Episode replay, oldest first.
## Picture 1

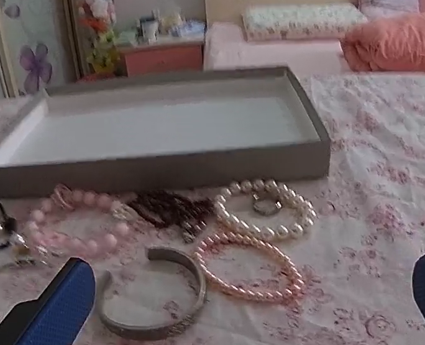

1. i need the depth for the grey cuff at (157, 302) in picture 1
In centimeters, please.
21.6 centimeters
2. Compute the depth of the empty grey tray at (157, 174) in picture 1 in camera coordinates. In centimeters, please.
30.1 centimeters
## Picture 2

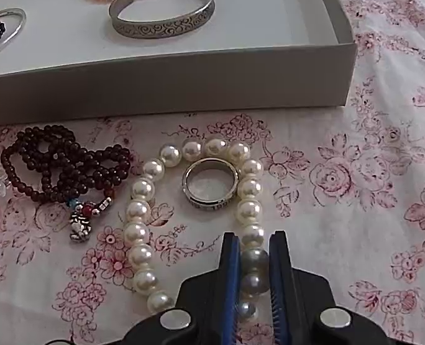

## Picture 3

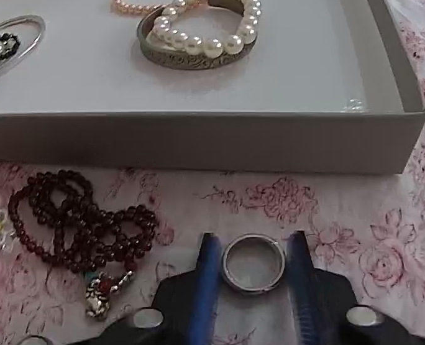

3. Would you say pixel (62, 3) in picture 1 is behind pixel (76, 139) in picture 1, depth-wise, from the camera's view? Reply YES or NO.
YES
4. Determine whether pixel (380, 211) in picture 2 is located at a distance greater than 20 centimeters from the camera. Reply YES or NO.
NO
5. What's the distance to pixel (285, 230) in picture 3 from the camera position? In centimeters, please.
13.4 centimeters
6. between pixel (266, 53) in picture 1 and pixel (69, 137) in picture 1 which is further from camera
Pixel (266, 53) in picture 1
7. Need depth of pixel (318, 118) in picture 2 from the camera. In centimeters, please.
16.4 centimeters
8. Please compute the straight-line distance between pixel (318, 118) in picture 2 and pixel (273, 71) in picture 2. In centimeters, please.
3.2 centimeters
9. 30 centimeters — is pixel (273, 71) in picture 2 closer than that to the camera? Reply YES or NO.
YES
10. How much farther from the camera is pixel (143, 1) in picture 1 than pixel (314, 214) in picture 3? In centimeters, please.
206.2 centimeters
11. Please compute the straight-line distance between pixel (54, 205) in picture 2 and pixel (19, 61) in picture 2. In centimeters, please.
12.0 centimeters
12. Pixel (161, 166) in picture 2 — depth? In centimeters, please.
15.3 centimeters
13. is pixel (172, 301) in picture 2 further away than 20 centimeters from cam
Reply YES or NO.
NO
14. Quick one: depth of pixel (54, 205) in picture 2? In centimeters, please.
15.1 centimeters
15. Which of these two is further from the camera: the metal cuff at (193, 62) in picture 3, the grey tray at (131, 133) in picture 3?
The metal cuff
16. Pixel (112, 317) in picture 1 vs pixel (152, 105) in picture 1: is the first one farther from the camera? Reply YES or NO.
NO
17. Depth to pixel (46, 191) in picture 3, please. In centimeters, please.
14.8 centimeters
